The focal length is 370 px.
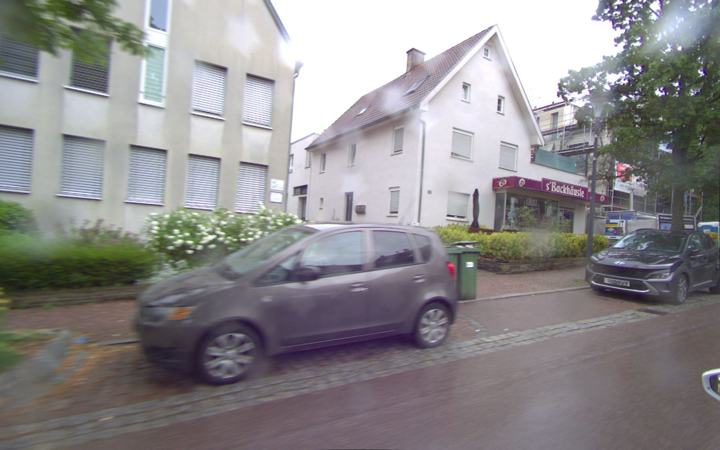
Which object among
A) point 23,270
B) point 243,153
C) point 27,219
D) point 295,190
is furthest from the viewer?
point 295,190

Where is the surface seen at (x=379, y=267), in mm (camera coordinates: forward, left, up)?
(4324, -200, -454)

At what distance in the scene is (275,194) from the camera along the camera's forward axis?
12506mm

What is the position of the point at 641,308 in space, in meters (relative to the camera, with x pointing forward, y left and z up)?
(7.77, -5.87, -1.63)

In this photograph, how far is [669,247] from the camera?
789 centimetres

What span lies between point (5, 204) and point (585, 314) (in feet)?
43.7

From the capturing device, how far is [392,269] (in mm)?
4469

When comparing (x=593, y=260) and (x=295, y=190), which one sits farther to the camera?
(x=295, y=190)

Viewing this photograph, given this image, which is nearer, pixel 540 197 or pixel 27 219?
pixel 27 219

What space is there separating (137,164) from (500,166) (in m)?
15.1

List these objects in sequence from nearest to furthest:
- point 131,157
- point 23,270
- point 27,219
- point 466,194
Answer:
point 23,270 < point 27,219 < point 131,157 < point 466,194

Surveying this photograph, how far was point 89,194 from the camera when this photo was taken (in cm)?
1018

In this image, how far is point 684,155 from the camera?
12766 mm

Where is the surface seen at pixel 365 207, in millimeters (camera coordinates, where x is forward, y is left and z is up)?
(18241, -156, 966)

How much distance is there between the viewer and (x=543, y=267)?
12.5m

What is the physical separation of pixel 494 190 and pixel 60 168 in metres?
16.5

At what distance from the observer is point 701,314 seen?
22.3 ft

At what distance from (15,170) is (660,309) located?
15.0m

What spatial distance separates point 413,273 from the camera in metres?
4.56

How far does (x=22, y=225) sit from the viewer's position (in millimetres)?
8318

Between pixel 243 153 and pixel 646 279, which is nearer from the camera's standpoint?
pixel 646 279

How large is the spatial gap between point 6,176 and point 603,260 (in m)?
14.7

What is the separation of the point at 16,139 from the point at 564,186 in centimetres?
2116
